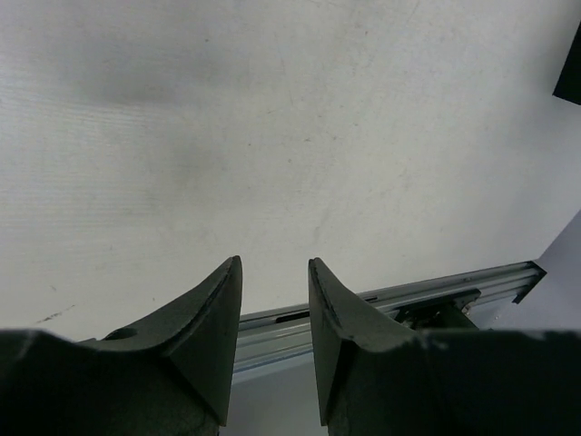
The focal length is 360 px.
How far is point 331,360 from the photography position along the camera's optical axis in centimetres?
6.8

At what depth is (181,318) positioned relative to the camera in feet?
0.275

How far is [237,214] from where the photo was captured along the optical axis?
278mm

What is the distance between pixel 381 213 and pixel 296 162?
13.2 centimetres

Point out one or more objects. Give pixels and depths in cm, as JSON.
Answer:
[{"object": "table", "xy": [272, 118], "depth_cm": 24.0}]

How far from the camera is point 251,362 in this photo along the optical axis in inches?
16.90

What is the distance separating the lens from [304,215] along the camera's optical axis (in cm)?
31.2

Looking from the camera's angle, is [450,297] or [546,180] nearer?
[546,180]

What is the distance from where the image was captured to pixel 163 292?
0.293m

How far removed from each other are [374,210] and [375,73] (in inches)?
5.44

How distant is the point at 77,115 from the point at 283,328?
30.9 cm

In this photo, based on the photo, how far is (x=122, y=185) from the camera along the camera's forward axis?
222 millimetres

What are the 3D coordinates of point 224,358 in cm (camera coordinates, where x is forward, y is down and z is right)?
(10.4, 4.0, -1.9)

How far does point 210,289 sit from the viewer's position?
0.105 metres

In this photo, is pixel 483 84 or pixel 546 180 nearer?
pixel 483 84

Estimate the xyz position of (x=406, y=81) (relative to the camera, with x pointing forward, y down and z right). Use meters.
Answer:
(0.272, -0.108, 0.090)

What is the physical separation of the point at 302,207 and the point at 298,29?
0.457ft

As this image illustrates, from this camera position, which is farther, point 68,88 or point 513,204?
point 513,204
